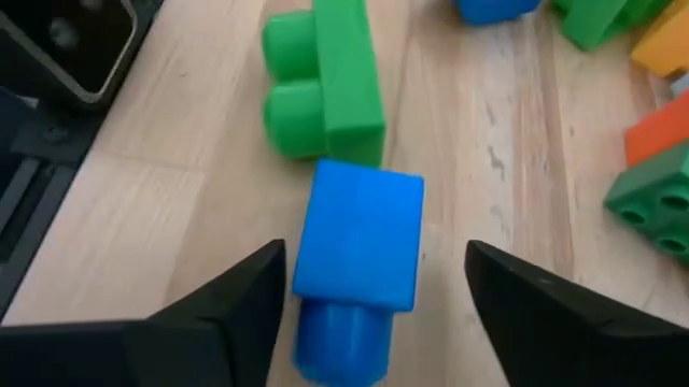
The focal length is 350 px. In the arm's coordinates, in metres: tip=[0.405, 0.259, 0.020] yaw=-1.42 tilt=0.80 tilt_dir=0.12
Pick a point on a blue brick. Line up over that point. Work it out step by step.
Blue brick: at (357, 258)
Where the gripper would land: (380, 254)
Offset right in the image ≈ -0.008 m
Offset up in the image ≈ -0.008 m
Image right, in the arm's axes = (cos(yaw), sin(yaw)) = (cos(-1.42), sin(-1.42)) = (0.150, -0.989)
Image up, in the arm's axes = (-sin(yaw), cos(yaw)) = (0.989, 0.150)
Move = offset right · image right + offset up · image up = -0.008 · (0.150, -0.989) + (-0.008) · (0.989, 0.150) = (-0.009, 0.007) m
Goal = tip + move = (0.405, 0.259) + (-0.009, 0.007) = (0.396, 0.266) m
Distance to move = √((-0.009)² + 0.007²) = 0.011 m
Already lined up (within 0.02 m)? 0.011 < 0.02, so yes
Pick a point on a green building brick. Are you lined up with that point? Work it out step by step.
Green building brick: at (324, 116)
Where the gripper would land: (380, 254)
Offset right in the image ≈ -0.018 m
Offset up in the image ≈ 0.036 m
Image right, in the arm's axes = (cos(yaw), sin(yaw)) = (cos(-1.42), sin(-1.42)) = (0.150, -0.989)
Image up, in the arm's axes = (-sin(yaw), cos(yaw)) = (0.989, 0.150)
Move = offset right · image right + offset up · image up = -0.018 · (0.150, -0.989) + 0.036 · (0.989, 0.150) = (0.033, 0.023) m
Goal = tip + move = (0.405, 0.259) + (0.033, 0.023) = (0.438, 0.282) m
Distance to move = √(0.033² + 0.023²) = 0.040 m
Lined up (within 0.02 m)? 0.040 ≥ 0.02, so no
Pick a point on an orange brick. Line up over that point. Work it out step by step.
Orange brick: at (661, 52)
Where the gripper would land: (380, 254)
Offset right in the image ≈ 0.133 m
Offset up in the image ≈ 0.097 m
Image right, in the arm's axes = (cos(yaw), sin(yaw)) = (cos(-1.42), sin(-1.42)) = (0.150, -0.989)
Image up, in the arm's axes = (-sin(yaw), cos(yaw)) = (0.989, 0.150)
Move = offset right · image right + offset up · image up = 0.133 · (0.150, -0.989) + 0.097 · (0.989, 0.150) = (0.116, -0.117) m
Goal = tip + move = (0.405, 0.259) + (0.116, -0.117) = (0.521, 0.142) m
Distance to move = √(0.116² + (-0.117)²) = 0.165 m
Already lined up (within 0.02 m)? 0.165 ≥ 0.02, so no
